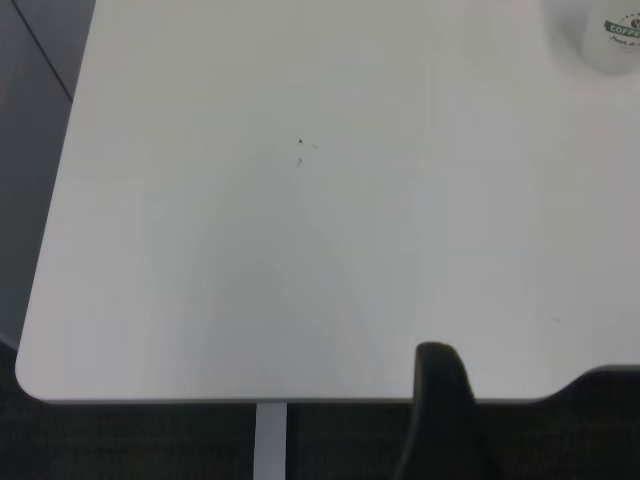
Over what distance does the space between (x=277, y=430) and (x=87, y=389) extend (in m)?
0.853

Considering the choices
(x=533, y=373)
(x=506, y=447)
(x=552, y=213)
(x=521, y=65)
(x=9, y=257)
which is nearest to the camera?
(x=533, y=373)

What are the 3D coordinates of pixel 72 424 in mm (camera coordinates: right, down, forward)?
(-546, 382, 1329)

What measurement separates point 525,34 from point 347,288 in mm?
320

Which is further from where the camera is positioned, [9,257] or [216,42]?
[9,257]

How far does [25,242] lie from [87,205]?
50.1 centimetres

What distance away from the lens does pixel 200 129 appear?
573mm

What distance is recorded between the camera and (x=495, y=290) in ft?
1.614

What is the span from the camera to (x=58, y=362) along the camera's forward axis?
480 millimetres

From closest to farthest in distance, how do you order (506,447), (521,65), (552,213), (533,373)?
(533,373) < (552,213) < (521,65) < (506,447)

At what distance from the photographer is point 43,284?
510mm

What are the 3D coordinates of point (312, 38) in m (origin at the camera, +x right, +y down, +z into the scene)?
(-0.014, -0.209, 0.616)

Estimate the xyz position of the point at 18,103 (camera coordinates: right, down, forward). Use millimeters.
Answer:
(-476, -223, 957)

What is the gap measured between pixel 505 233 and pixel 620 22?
0.686 ft

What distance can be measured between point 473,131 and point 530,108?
5.9 centimetres

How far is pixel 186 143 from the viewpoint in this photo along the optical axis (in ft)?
1.857

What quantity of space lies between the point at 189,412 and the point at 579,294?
3.355ft

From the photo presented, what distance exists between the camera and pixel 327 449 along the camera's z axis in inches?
50.17

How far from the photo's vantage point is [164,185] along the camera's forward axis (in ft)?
1.796

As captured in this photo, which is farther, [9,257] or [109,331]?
[9,257]

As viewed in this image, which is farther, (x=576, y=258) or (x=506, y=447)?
(x=506, y=447)

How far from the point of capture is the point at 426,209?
526mm

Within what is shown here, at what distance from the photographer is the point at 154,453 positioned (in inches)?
50.85
